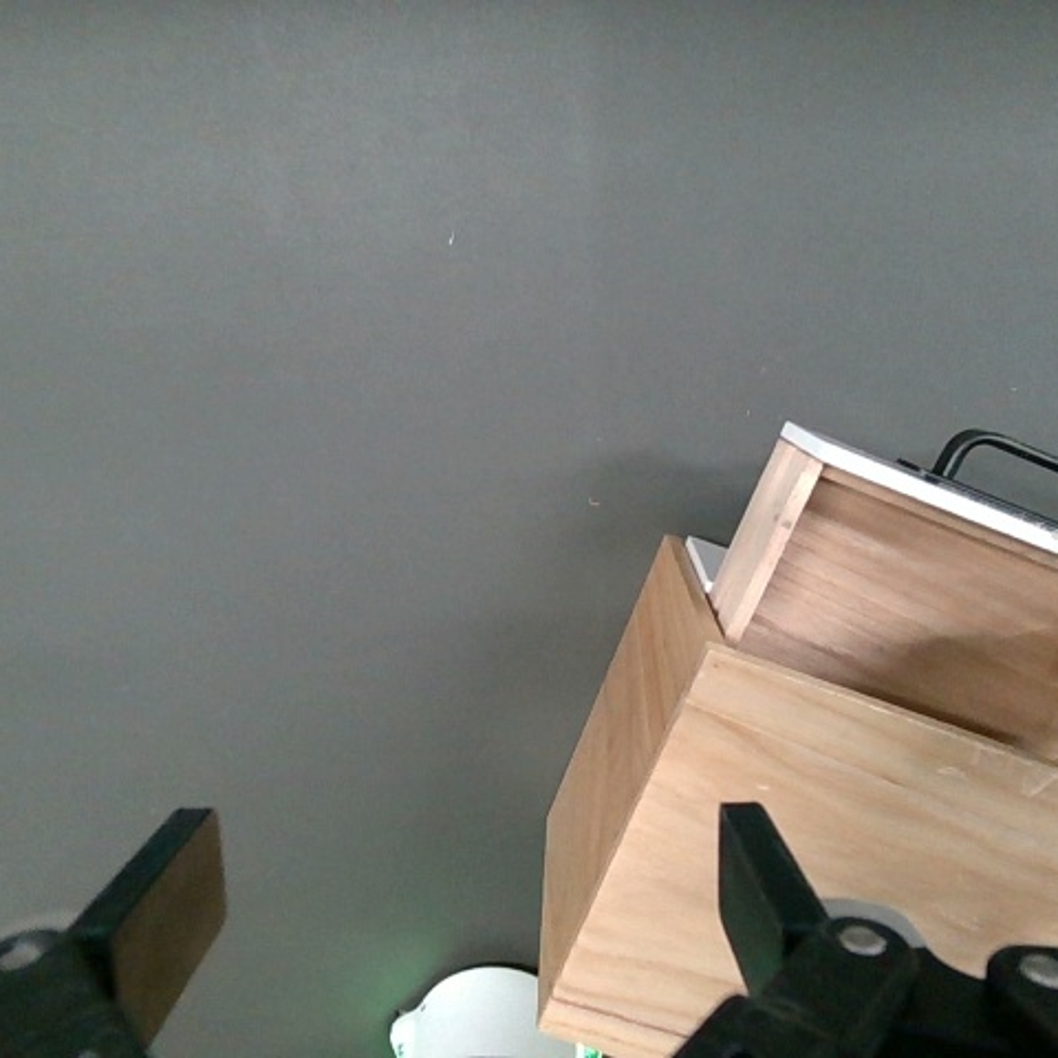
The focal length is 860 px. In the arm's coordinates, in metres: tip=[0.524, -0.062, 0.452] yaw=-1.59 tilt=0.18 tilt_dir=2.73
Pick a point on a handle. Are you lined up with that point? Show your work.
Handle: at (973, 439)
Where the gripper would land: (556, 463)
Error right in the image ≈ 0.223 m
Error up in the image ≈ 0.035 m
Image right, in the arm's axes = (cos(yaw), sin(yaw)) = (cos(-1.59), sin(-1.59)) = (-0.019, -1.000)
Image up, in the arm's axes = (-sin(yaw), cos(yaw)) = (1.000, -0.019)
Move = error right × image right + error up × image up = 0.223 × (-0.019, -1.000) + 0.035 × (1.000, -0.019) = (0.031, -0.224) m
New position = tip + move = (0.524, -0.062) + (0.031, -0.224) = (0.555, -0.286) m
Distance to move = √(0.031² + (-0.224)²) = 0.226 m
Lined up (within 0.02 m)? 0.226 ≥ 0.02, so no
